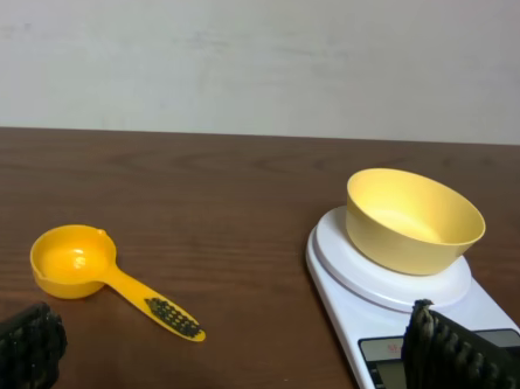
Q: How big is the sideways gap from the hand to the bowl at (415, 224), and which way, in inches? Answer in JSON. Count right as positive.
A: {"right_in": 7.0}
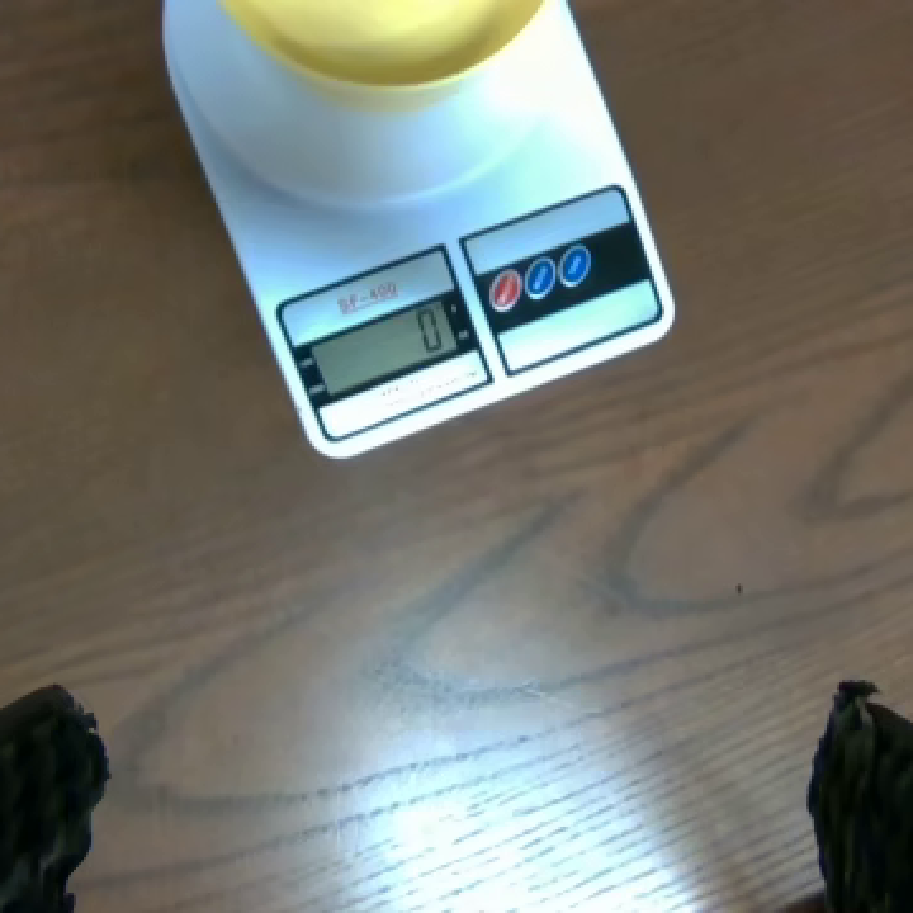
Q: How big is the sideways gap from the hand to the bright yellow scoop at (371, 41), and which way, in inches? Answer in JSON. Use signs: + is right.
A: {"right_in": -1.3}
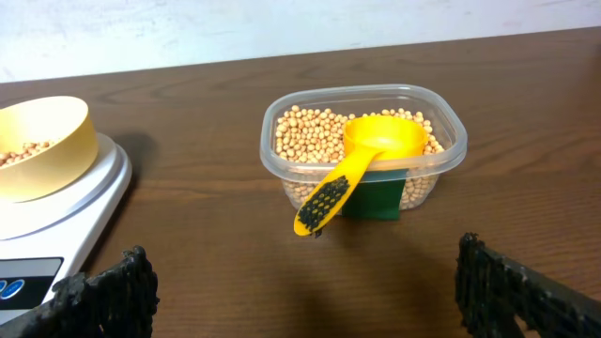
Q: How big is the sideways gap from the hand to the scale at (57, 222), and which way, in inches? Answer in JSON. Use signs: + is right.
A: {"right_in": -8.1}
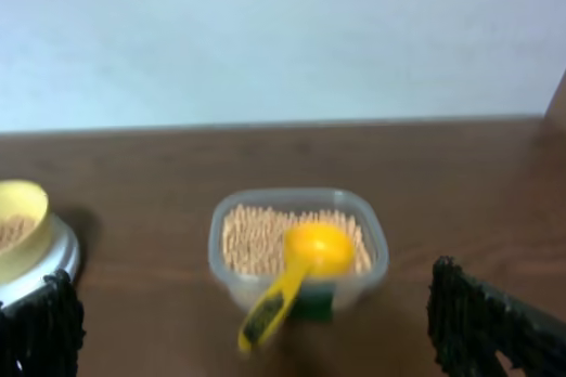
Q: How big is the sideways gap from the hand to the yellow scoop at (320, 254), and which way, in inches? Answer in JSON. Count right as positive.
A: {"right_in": 2.6}
